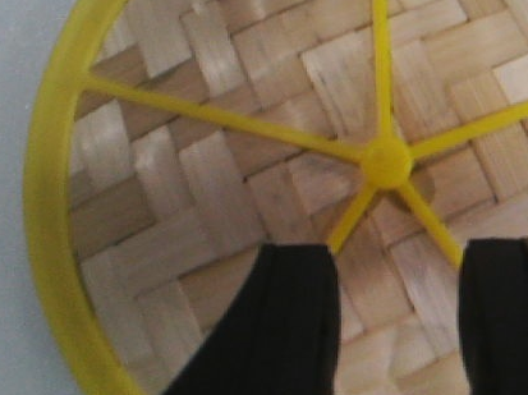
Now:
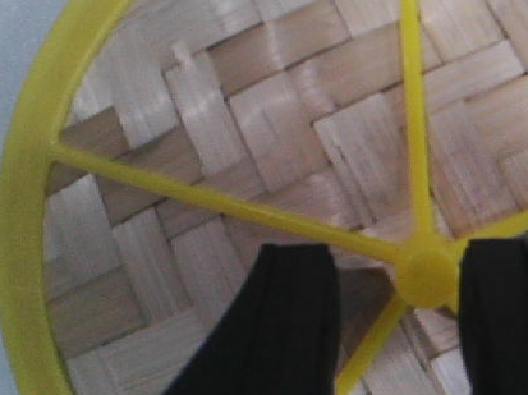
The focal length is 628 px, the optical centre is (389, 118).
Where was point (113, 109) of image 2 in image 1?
[137, 46]
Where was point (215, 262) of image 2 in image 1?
[216, 166]
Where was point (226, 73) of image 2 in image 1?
[232, 16]
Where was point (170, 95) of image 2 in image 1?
[185, 34]
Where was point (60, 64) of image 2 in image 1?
[94, 11]
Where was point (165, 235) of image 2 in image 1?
[175, 147]
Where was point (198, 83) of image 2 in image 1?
[209, 24]
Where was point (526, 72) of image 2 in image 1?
[468, 19]
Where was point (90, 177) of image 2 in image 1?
[114, 101]
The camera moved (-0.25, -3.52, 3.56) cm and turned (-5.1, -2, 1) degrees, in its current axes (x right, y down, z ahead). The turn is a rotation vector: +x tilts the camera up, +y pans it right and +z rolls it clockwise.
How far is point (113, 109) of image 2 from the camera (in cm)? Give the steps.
In image 1: (137, 46)
Lens distortion: small
Without the rotation = (137, 46) rotated by (5.1, 2, -1) degrees = (157, -6)
Shift in y = -6 - 109 = -115 px
Pixels from centre = -6 - 118 = -124 px
Depth = (focal length × move down - pixels from centre × move ahead) / shift = (628 × (-3.52) - (-124) × 3.56) / (-115) = (-2210.56 - (-441.44)) / (-115) = -1769.12 / (-115) = 15.4 cm
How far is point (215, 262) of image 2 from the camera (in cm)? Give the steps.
In image 1: (216, 166)
Lens distortion: small
Without the rotation = (216, 166) rotated by (5.1, 2, -1) degrees = (240, 113)
Shift in y = 113 - 262 = -149 px
Pixels from centre = 113 - 118 = -5 px
Depth = (focal length × move down - pixels from centre × move ahead) / shift = (628 × (-3.52) - (-5) × 3.56) / (-149) = (-2210.56 - (-17.8)) / (-149) = -2192.76 / (-149) = 14.7 cm
